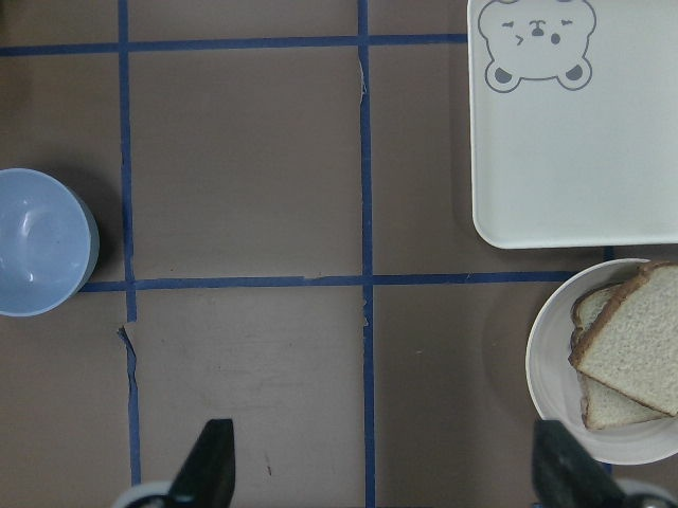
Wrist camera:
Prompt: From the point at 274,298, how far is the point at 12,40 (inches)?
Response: My estimate is 14.2 in.

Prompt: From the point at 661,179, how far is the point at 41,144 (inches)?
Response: My estimate is 24.1 in.

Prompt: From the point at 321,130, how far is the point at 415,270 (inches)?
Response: My estimate is 6.6 in.

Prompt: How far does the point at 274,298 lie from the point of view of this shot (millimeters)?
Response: Somewhere near 497 mm.

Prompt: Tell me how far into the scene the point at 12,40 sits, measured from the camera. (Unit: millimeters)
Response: Estimated at 481 mm.

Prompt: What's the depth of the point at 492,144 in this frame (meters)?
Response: About 0.482 m from the camera.

